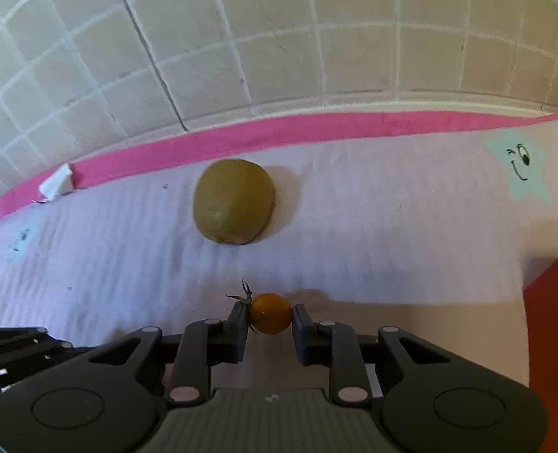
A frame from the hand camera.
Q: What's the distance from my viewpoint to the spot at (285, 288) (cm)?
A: approx. 19.1cm
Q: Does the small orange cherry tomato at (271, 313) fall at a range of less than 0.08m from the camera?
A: nope
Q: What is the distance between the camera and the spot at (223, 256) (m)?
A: approx. 0.214m
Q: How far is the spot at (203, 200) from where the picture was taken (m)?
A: approx. 0.205m
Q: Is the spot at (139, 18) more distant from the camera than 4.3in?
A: yep
